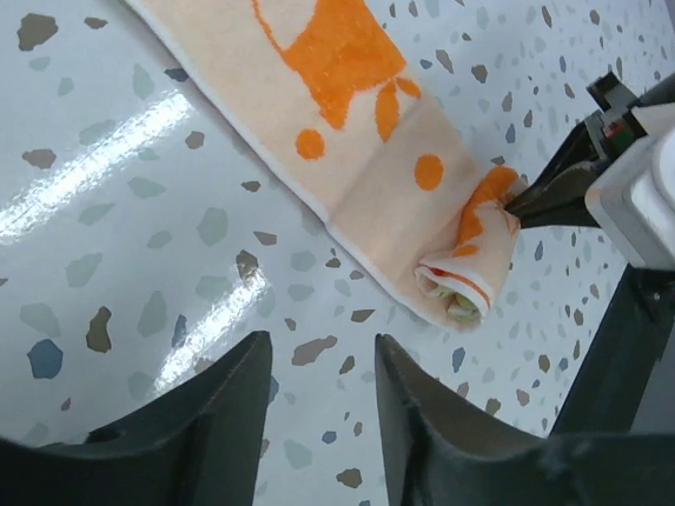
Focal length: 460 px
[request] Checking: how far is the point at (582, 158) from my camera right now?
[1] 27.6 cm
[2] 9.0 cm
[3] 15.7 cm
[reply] [1]
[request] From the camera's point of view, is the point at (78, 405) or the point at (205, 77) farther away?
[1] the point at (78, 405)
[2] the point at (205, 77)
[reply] [2]
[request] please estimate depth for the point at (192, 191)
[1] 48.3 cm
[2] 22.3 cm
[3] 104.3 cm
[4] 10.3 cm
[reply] [2]
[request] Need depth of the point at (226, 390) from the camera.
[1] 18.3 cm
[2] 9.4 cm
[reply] [2]
